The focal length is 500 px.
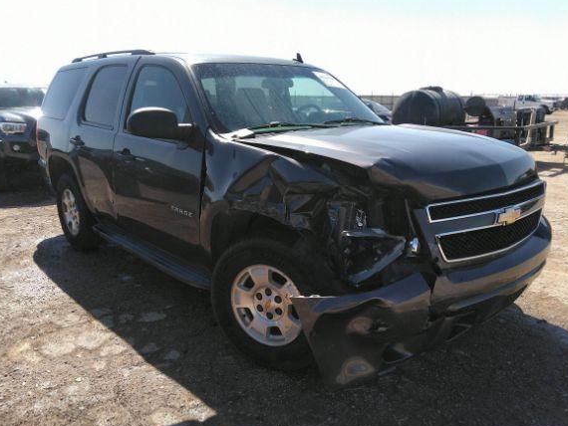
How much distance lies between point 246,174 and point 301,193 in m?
0.43

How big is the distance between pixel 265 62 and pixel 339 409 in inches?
110

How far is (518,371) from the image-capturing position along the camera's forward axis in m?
3.16

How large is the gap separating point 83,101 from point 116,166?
1151mm

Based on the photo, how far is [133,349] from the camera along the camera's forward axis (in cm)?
343

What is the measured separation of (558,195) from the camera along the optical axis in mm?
8422

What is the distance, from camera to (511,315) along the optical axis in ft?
12.9

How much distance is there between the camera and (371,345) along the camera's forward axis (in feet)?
8.14

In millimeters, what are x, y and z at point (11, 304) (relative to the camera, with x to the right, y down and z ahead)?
(-2306, 771, 4172)

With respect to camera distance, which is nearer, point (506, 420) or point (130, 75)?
point (506, 420)

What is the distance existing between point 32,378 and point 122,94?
240cm

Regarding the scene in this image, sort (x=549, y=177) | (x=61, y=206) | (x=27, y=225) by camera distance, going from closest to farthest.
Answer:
(x=61, y=206), (x=27, y=225), (x=549, y=177)

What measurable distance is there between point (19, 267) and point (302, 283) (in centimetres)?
369

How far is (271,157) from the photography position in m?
2.80

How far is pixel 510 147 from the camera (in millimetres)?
3321

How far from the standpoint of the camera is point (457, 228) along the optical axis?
2614mm

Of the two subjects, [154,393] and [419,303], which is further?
[154,393]

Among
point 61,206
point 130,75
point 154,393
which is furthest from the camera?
point 61,206

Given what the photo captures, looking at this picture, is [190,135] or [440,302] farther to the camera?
[190,135]

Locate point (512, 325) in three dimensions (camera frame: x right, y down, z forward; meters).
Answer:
(1.71, 0.85, 3.75)

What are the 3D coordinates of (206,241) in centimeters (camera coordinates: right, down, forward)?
(-52, 19, 334)

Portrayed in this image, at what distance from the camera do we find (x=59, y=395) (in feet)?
9.55

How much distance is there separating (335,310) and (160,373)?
1.37 meters
